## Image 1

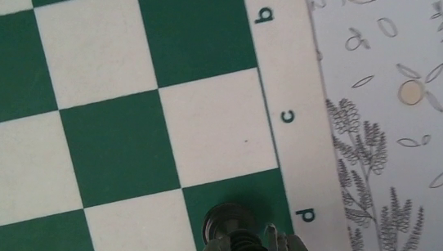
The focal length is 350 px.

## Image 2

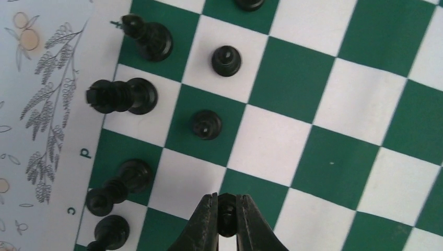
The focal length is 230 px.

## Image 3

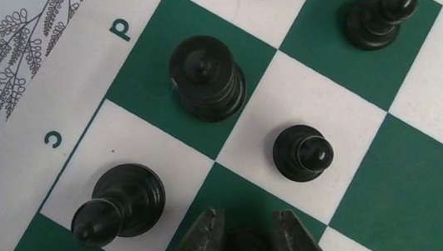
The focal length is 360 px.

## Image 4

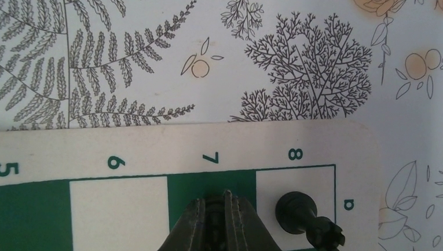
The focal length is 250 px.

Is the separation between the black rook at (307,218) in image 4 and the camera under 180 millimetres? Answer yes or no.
Yes
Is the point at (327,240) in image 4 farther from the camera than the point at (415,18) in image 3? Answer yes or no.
No
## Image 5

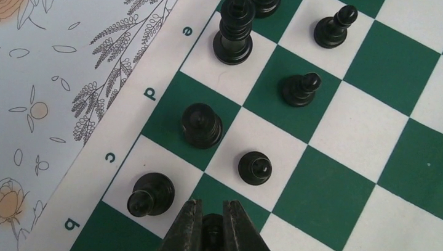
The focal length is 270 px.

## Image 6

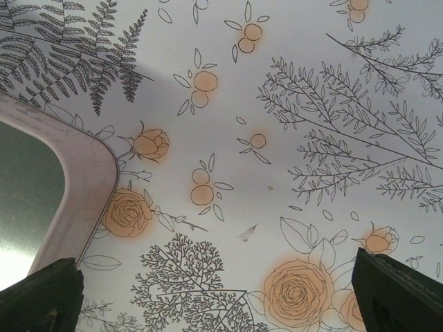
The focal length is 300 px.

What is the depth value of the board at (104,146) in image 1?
131 millimetres
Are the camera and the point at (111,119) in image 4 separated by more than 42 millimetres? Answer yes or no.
Yes
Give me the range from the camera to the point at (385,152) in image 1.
126 millimetres
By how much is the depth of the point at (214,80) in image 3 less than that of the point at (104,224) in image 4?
29 millimetres
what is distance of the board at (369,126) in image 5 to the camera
134 millimetres
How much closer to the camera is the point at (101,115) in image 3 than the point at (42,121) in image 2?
24 millimetres
